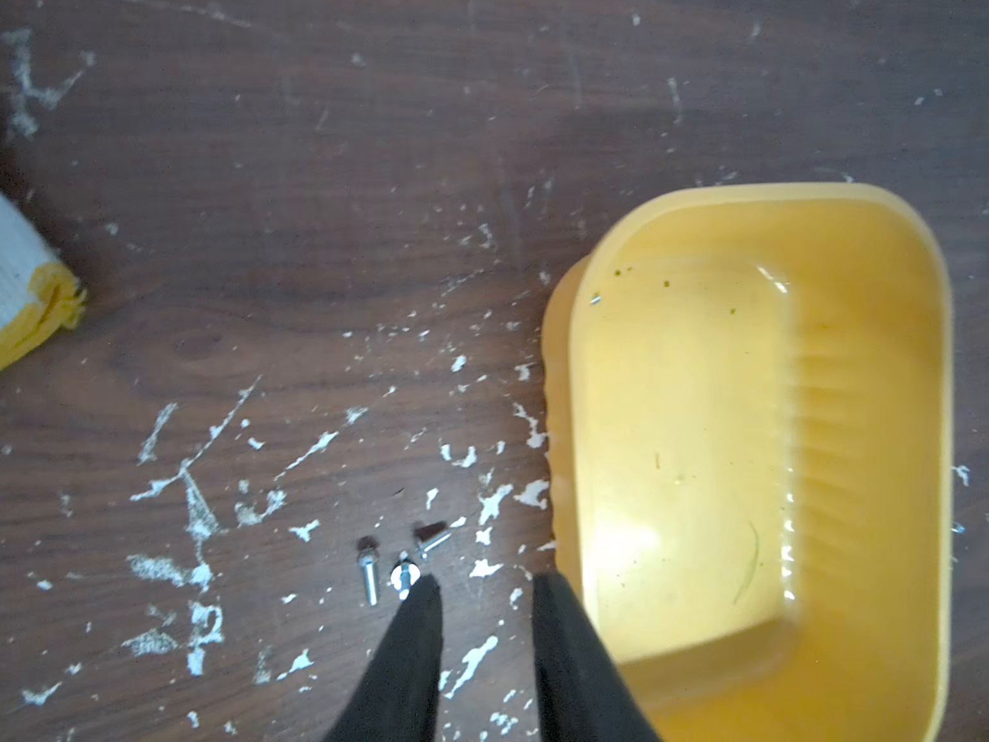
Q1. The screw at pixel (368, 556), left of the hand or right of it?
A1. left

Q2. How far to go forward till I'm level with the screw at pixel (368, 556)? (Unit: centimetres)
A2. ~7.0 cm

